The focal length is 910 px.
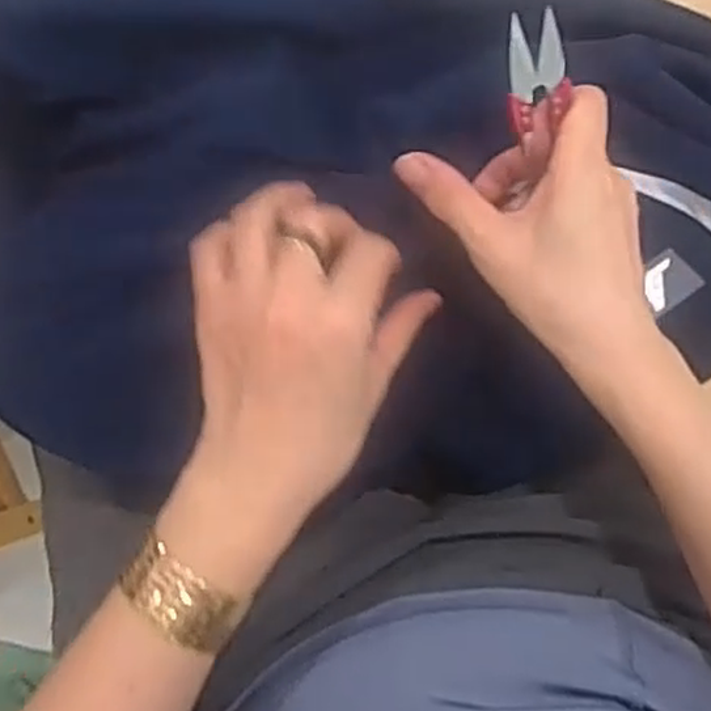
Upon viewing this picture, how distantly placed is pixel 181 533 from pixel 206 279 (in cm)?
10.0

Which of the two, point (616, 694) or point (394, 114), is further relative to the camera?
point (394, 114)

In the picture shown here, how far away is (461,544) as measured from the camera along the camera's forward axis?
45.1 centimetres

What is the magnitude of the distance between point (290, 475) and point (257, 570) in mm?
39

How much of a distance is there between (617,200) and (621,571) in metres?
0.18

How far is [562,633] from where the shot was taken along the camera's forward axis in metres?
0.40

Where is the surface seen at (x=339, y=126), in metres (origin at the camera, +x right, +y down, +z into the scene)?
(-0.007, -0.109, 0.419)

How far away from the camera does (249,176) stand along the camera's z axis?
0.41 metres

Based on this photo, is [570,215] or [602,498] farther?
[602,498]

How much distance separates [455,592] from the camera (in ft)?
1.38

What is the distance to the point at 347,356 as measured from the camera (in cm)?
35.9

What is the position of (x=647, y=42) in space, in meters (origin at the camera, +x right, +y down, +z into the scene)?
(0.142, -0.153, 0.423)

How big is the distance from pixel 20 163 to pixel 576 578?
0.32m

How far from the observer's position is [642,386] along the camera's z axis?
370 millimetres

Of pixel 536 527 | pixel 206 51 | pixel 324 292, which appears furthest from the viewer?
pixel 536 527

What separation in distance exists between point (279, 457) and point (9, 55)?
0.21m

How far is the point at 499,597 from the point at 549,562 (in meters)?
0.04

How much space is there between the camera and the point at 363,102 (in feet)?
1.37

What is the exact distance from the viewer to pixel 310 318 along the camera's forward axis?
35.1 centimetres

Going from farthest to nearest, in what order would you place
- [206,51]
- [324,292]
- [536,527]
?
[536,527] → [206,51] → [324,292]

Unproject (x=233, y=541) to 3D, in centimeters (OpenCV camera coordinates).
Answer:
(-4.7, 7.0, 36.3)

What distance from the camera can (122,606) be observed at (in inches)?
14.47
